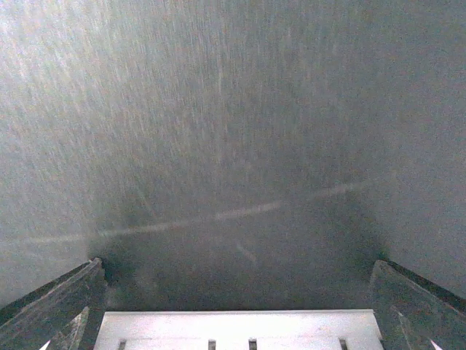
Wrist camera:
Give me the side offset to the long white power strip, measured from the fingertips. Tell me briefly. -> Close to 3.4 centimeters right.
